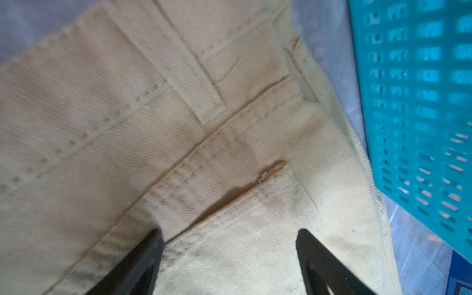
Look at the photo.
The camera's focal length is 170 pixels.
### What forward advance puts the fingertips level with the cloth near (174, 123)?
I'd say 0.7 inches.

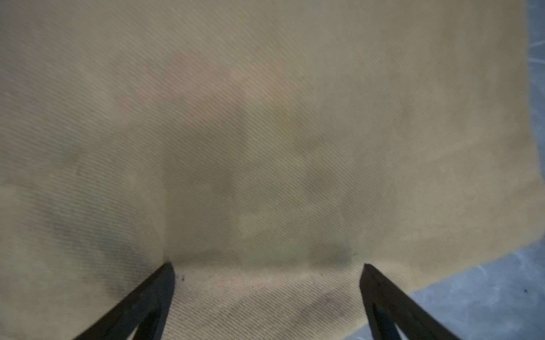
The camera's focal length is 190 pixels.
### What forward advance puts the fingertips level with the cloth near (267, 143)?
I'd say 1.0 inches.

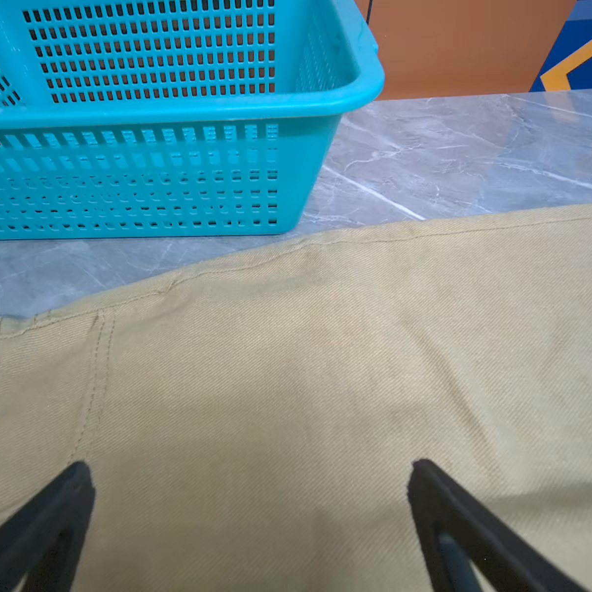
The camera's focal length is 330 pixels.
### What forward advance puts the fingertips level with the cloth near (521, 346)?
I'd say 3.5 inches.

